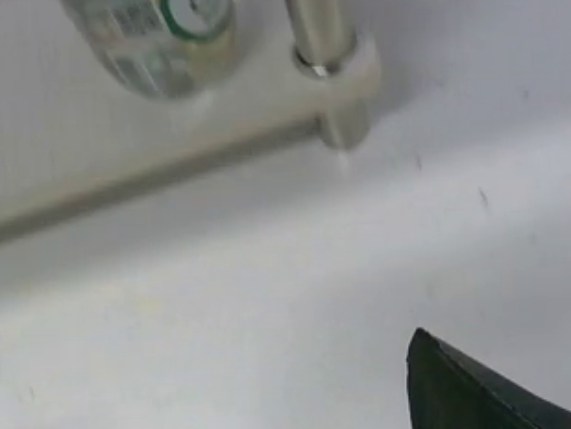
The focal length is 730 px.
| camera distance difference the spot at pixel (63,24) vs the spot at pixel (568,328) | 51 mm. |
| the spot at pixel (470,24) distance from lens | 392 mm. |
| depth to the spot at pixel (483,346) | 316 mm. |
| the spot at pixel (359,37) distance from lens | 319 mm. |
